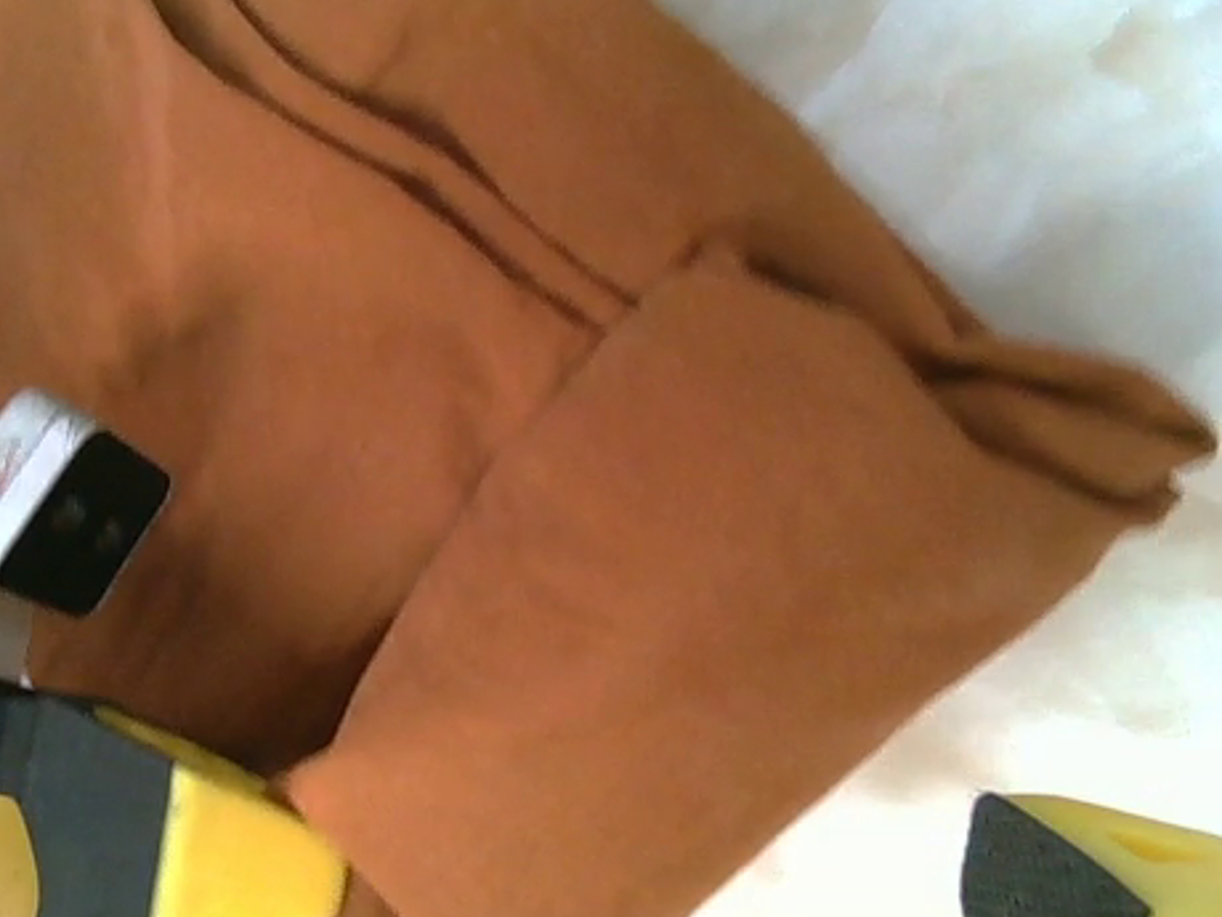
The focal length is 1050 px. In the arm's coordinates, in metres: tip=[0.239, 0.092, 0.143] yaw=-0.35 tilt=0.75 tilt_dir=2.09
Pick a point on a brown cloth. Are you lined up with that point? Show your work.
Brown cloth: at (609, 487)
Going straight down, the gripper lands at: (854, 663)
Offset right in the picture ~ -0.043 m
Offset up in the picture ~ 0.029 m
Picture right, in the arm's axes = (cos(yaw), sin(yaw)) = (cos(-0.35), sin(-0.35)) = (0.939, -0.343)
Picture up, in the arm's axes = (-sin(yaw), cos(yaw)) = (0.343, 0.939)
Move = offset right * picture right + offset up * picture up = -0.043 * (0.939, -0.343) + 0.029 * (0.343, 0.939) = (-0.030, 0.042) m
Goal = tip + move = (0.239, 0.092) + (-0.030, 0.042) = (0.209, 0.134) m
Length of the move = sqrt((-0.030)**2 + 0.042**2) = 0.052 m
Lined up (within 0.02 m)? 0.052 >= 0.02, so no
